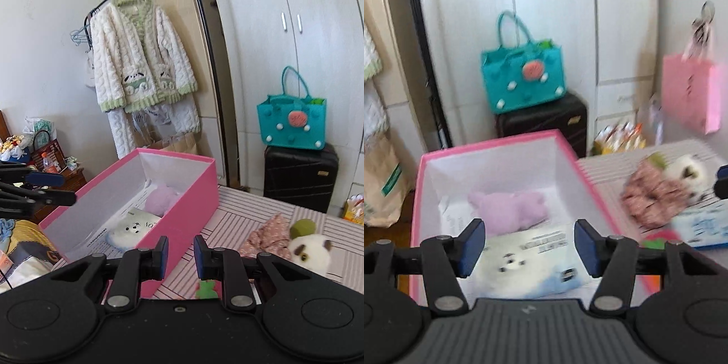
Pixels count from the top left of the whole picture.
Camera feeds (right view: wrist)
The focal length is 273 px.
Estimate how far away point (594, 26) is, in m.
1.051
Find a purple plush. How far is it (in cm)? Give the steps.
Position in the image: (509, 207)
Opposite edges: (477, 216), (544, 202)
Span in the image = sqrt((544 - 477)^2 + (216 - 202)^2) = 68 px
Real span ≈ 10.0 cm
Distance = focal length * real span / span in the image = 273 * 10.0 / 68 = 40.1 cm
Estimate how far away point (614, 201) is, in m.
0.430
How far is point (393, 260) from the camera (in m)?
0.082
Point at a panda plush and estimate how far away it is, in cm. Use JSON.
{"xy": [687, 170], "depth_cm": 36.9}
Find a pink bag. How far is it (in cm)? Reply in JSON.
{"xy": [691, 94], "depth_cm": 91.8}
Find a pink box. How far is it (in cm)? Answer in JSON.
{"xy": [489, 147], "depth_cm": 39.2}
